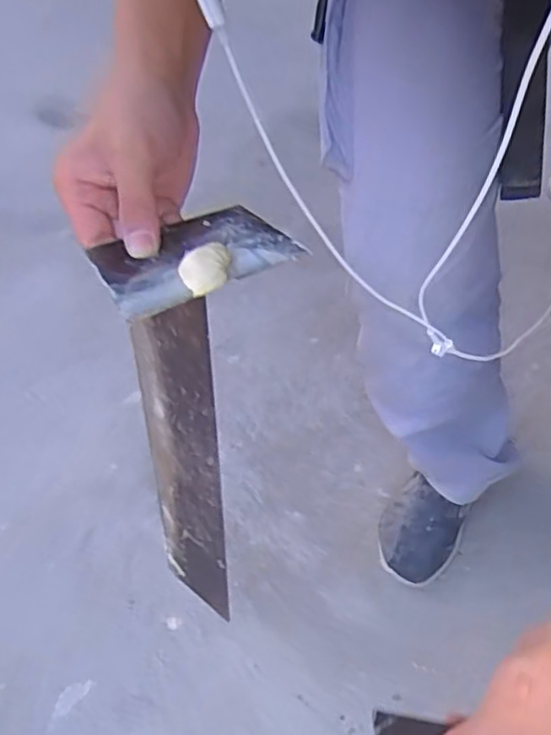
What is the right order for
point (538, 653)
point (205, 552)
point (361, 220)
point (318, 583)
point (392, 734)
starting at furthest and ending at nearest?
point (318, 583) → point (205, 552) → point (361, 220) → point (392, 734) → point (538, 653)

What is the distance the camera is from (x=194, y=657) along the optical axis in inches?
29.00

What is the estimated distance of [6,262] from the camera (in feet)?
4.289

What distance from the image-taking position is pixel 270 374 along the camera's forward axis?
1057 millimetres

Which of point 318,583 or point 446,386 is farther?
point 318,583

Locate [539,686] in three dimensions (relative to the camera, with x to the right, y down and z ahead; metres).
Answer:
(0.169, 0.205, 0.399)

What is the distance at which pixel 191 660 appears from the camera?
2.412 feet

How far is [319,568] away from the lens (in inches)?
32.35

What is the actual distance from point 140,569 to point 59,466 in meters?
0.208

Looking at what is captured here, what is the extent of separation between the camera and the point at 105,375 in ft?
3.504

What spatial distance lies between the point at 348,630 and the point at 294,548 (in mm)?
131

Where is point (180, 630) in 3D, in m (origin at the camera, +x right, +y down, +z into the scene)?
(-0.109, 0.304, 0.759)

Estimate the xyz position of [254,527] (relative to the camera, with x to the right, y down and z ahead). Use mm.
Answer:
(-27, 212, 868)

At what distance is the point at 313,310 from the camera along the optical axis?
1.122 metres

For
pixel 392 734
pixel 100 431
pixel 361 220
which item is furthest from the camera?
pixel 100 431

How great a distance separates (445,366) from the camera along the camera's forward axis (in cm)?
58.7

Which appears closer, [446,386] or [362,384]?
[446,386]

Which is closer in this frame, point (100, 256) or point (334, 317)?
point (100, 256)

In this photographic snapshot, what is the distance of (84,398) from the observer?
3.405 feet

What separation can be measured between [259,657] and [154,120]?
0.570 meters

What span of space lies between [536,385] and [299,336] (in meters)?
0.427

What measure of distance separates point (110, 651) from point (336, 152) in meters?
0.583

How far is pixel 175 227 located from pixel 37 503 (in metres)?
0.577
